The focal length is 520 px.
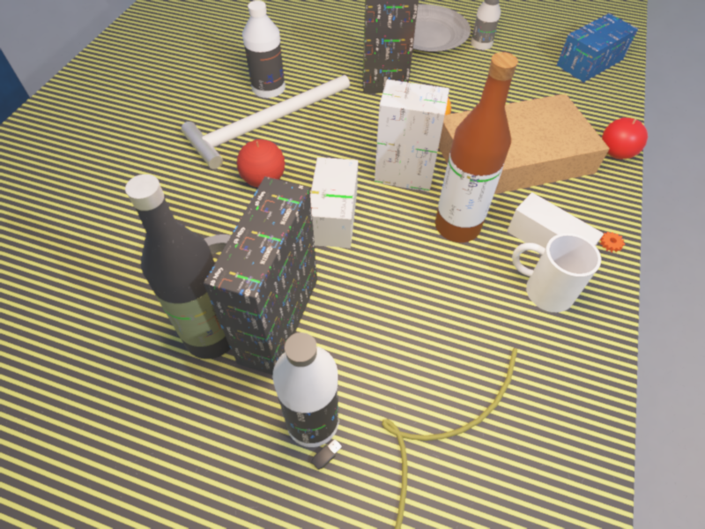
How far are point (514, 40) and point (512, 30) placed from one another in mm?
42

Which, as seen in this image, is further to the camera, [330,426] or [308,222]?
[308,222]

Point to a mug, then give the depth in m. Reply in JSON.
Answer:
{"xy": [553, 280], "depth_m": 0.703}

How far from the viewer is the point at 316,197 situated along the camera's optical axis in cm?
77.9

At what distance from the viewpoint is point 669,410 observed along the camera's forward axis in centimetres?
146.3

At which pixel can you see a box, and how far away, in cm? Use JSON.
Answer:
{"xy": [409, 134], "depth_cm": 79.5}

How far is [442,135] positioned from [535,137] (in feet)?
0.511

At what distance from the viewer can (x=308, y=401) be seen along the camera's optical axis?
517 mm

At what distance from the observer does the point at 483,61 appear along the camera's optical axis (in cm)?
110.2

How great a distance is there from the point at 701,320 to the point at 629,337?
1143mm

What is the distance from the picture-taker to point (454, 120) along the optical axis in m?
0.903

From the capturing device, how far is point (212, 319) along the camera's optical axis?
0.636m

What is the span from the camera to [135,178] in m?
0.486

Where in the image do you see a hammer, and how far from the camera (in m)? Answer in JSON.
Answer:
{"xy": [256, 121], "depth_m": 0.954}

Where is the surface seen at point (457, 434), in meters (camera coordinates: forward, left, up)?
(0.649, -0.132, -0.213)

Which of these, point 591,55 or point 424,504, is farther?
point 591,55

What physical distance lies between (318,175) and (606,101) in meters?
0.630

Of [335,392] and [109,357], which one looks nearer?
[335,392]

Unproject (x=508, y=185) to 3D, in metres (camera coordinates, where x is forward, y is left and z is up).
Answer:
(0.875, -0.263, 0.133)

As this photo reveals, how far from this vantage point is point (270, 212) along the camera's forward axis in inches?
23.25
